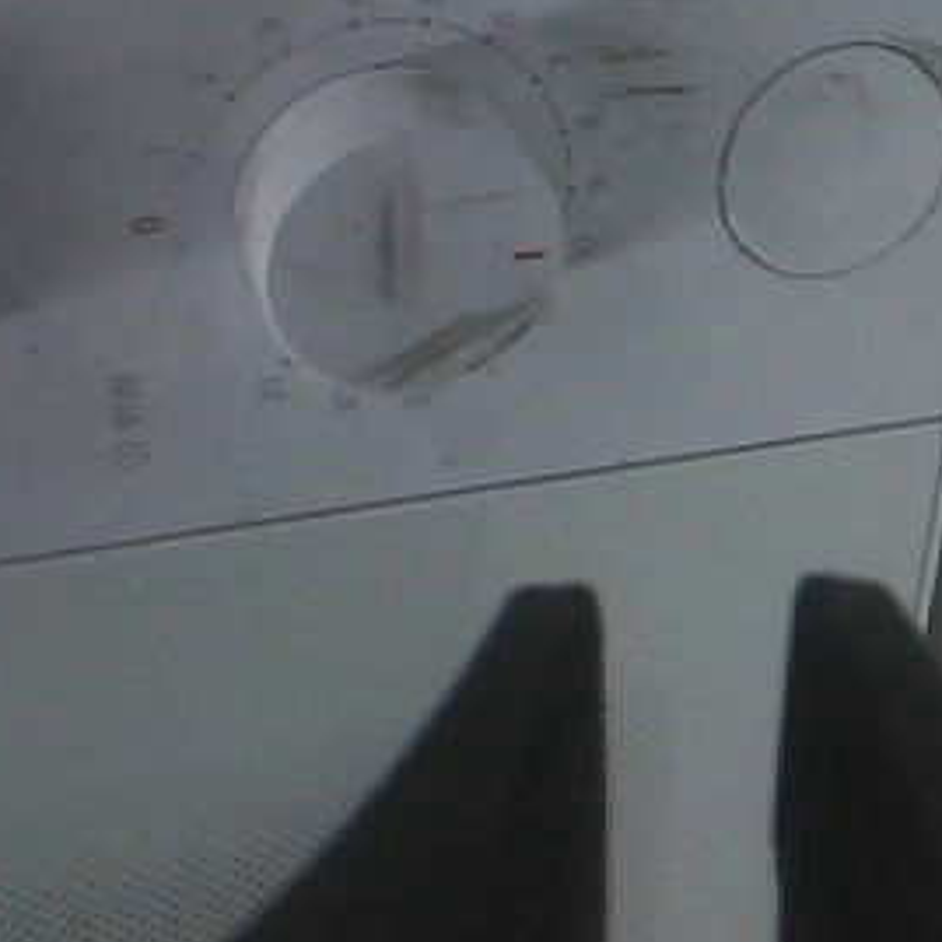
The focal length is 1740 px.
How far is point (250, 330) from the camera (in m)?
0.22
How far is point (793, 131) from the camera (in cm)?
23.7
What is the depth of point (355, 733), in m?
0.26
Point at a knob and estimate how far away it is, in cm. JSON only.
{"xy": [397, 211], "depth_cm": 20.3}
